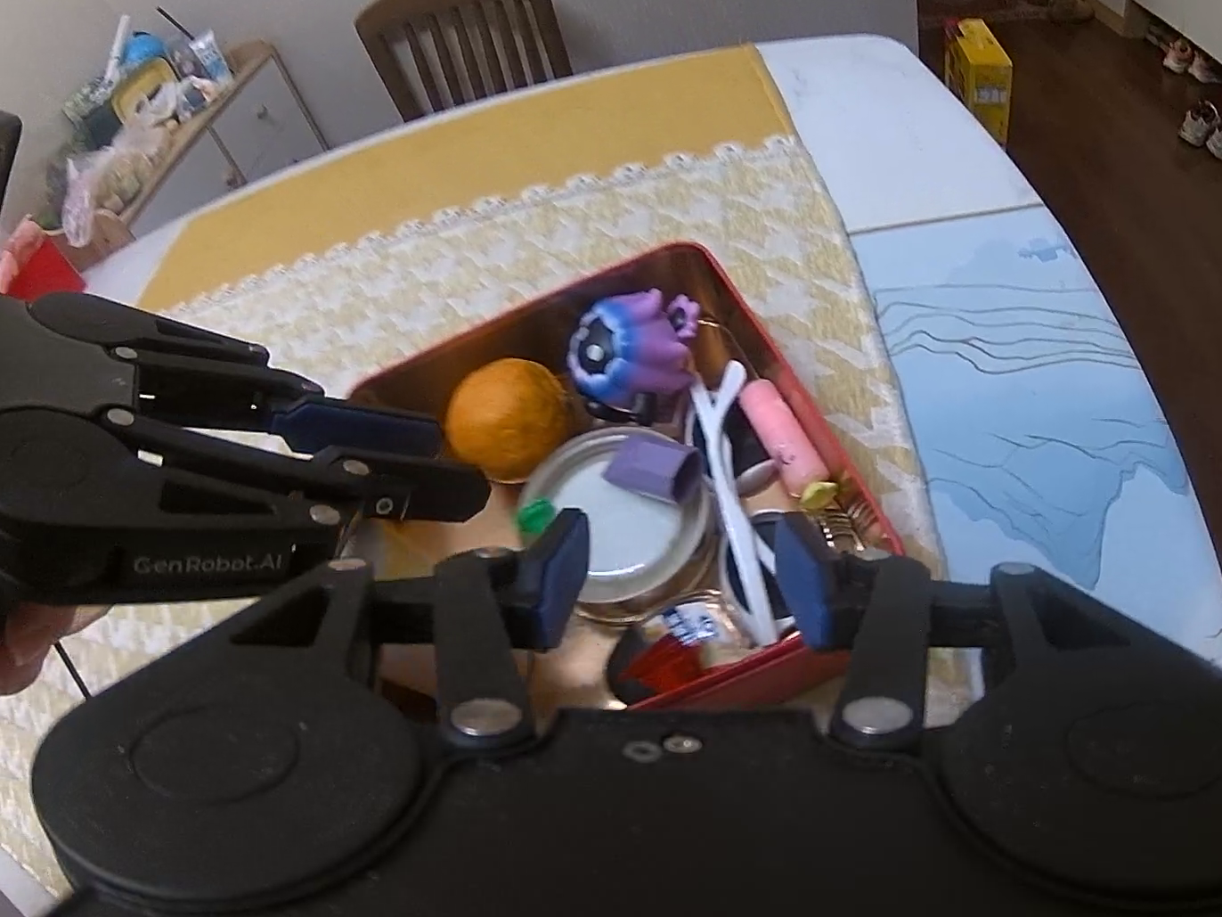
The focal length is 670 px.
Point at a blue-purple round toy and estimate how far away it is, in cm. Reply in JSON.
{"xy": [626, 356], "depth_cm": 26.3}
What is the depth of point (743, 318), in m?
0.27
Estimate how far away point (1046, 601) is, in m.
0.08
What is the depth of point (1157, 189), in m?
1.35
